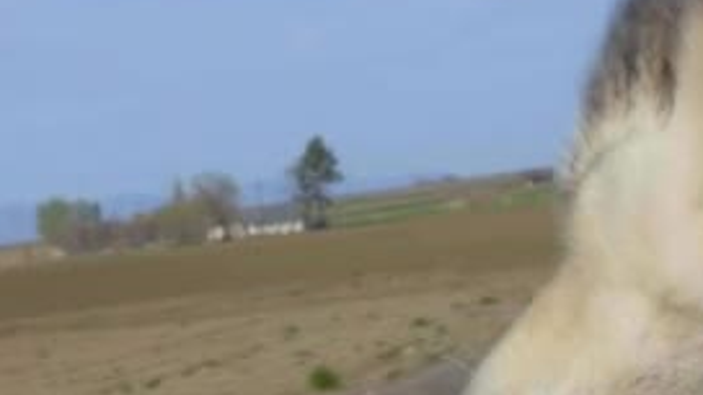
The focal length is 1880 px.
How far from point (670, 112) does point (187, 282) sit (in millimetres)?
63927

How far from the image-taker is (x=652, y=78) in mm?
3295

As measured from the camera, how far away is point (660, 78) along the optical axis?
129 inches

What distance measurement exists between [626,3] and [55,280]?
77107 mm

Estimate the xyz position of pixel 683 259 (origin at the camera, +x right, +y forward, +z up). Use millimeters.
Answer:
(552, 3151, -103)

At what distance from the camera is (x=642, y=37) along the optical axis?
3318 millimetres

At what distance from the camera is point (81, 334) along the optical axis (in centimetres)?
4497

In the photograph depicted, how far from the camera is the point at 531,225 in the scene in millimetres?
60996

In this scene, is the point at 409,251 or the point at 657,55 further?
the point at 409,251

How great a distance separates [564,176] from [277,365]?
22.3m

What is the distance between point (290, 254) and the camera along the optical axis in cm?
7677

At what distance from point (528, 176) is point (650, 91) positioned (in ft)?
6.71

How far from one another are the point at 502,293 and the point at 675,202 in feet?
112

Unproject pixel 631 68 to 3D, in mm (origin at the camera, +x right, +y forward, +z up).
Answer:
(497, 3350, 230)

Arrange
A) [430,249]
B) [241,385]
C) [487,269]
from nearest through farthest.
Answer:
[241,385] → [487,269] → [430,249]

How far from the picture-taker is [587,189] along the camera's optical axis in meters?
3.42

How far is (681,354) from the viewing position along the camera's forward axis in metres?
3.18

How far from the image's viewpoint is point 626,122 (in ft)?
11.0

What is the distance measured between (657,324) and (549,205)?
0.78 m

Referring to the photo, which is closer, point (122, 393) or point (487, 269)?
point (122, 393)

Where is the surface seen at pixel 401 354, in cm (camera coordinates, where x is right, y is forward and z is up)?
(65, 2430, -203)

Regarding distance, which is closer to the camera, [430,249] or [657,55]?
[657,55]

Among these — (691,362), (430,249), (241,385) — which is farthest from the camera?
(430,249)
